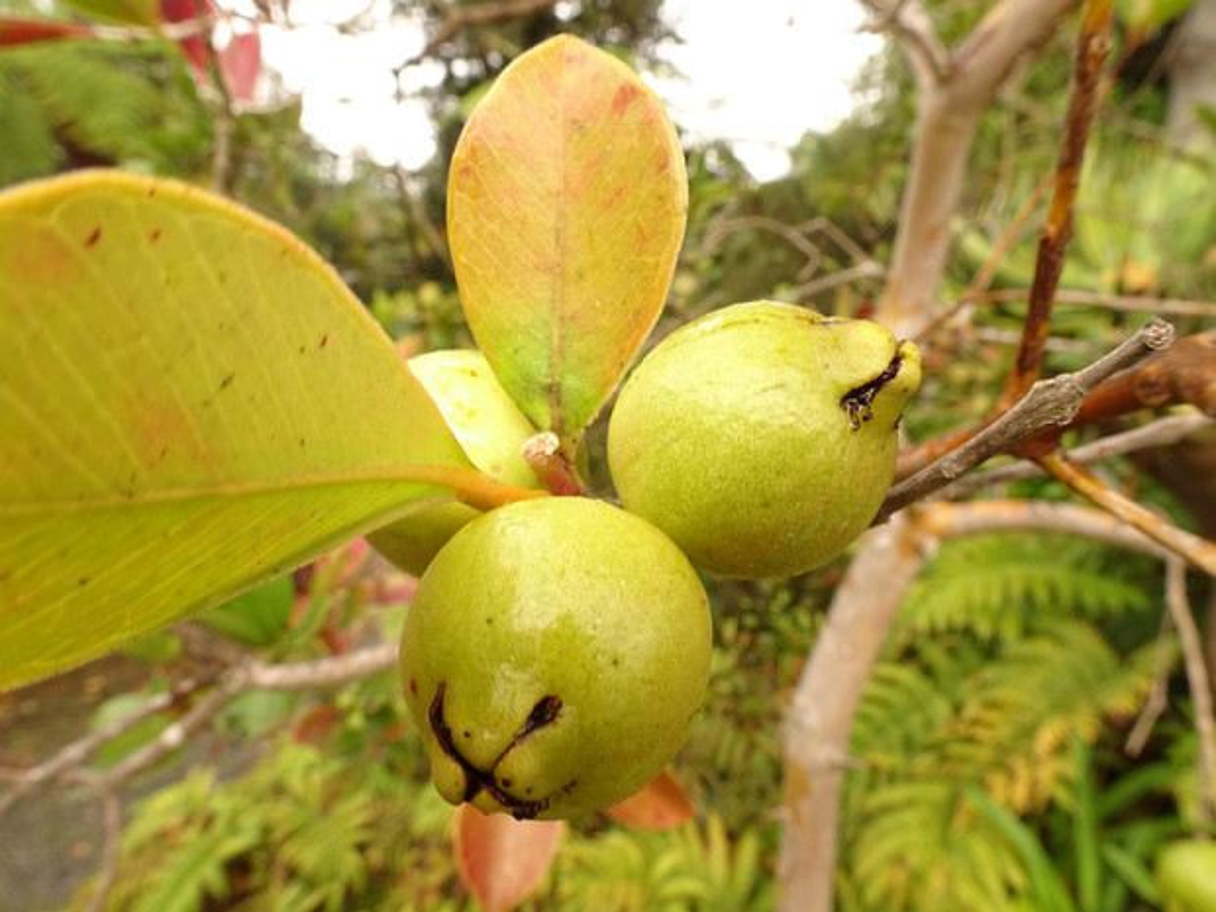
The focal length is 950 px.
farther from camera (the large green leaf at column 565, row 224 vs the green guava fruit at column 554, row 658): large green leaf
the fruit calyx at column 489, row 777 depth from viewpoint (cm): 10.3
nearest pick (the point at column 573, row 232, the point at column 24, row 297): point at column 24, row 297
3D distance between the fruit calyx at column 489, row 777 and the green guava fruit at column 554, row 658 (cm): 1.6
